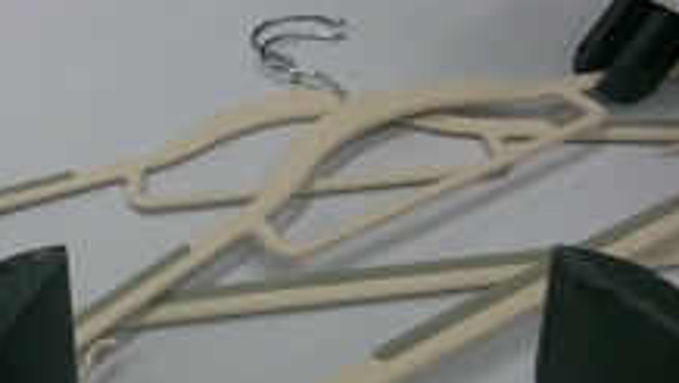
**In this picture, how far from the camera is the point at 571,306?**
96 mm

**In this picture, how far from the camera is the point at 26,35?**
377 mm

**In this picture, how far from the camera is the point at 29,51?**
363 mm

**In this picture, how far from the camera is the point at 506,116?**
314 mm

**In this picture, how far from the camera is the point at 241,331?**
217 mm

